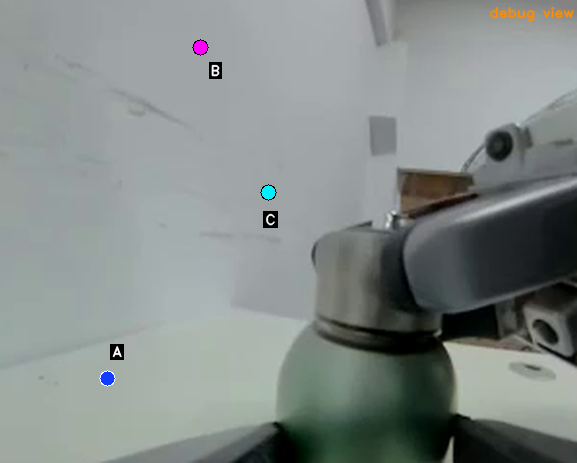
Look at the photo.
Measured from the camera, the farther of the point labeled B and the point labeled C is the point labeled C.
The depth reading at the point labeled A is 23.2 centimeters.
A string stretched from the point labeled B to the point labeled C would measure 30.8 centimeters.
